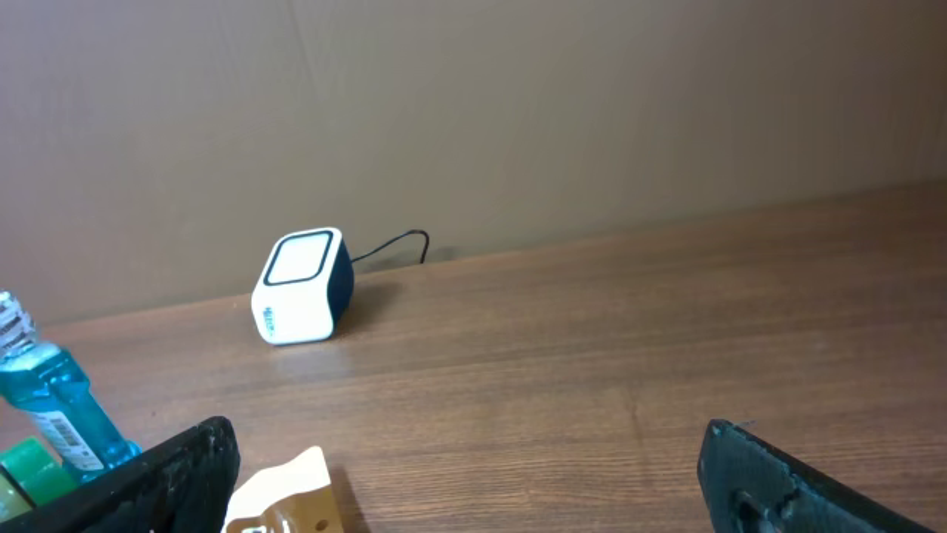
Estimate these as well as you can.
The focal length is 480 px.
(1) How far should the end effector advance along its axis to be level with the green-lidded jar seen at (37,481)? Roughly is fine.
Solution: About 0.16 meters
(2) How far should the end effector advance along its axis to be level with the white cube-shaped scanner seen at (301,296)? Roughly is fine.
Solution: About 0.37 meters
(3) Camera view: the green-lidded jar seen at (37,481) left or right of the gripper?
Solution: Left
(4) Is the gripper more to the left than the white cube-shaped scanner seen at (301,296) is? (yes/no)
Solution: No
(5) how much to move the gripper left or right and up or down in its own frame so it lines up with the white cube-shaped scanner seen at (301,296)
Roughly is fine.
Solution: 0.18 meters left, 0.17 meters down
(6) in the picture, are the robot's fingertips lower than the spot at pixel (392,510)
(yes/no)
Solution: No
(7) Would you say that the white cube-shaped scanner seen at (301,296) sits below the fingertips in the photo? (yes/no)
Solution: No
